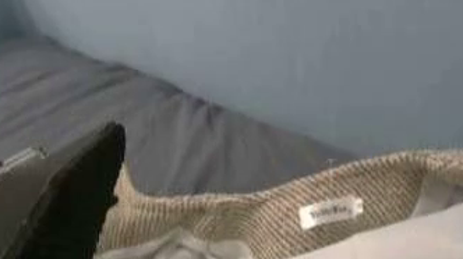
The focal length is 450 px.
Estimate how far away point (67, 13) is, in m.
1.150
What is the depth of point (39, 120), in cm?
84.5
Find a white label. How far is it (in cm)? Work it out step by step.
Position in the image: (325, 212)
Edges: (300, 218), (361, 204)
Size in pixels = √((361 - 300)² + (218 - 204)²) = 63 px
Actual size ≈ 5.8 cm
Distance = focal length × actual size / size in pixels = 450 × 5.8 / 63 = 41.4 cm
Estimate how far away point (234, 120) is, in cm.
79.4
